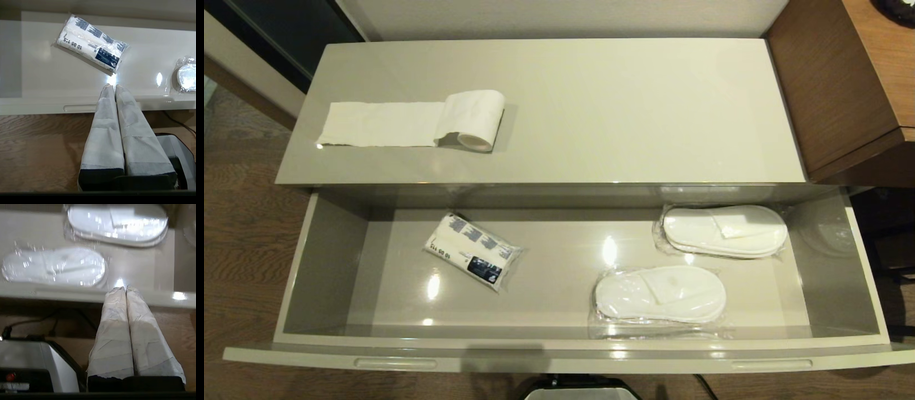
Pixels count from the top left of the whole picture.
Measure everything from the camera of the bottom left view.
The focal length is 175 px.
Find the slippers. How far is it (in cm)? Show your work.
Pixel: (54, 268)
Opposite edges: (2, 261), (107, 268)
Size in the image = √((107 - 2)² + (268 - 261)²) = 105 px
Physical size ≈ 27.4 cm
Distance = focal length × physical size / size in the image = 175 × 27.4 / 105 = 45.7 cm
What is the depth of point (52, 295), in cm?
26.5
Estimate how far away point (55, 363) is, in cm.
59.2
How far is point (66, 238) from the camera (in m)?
0.484
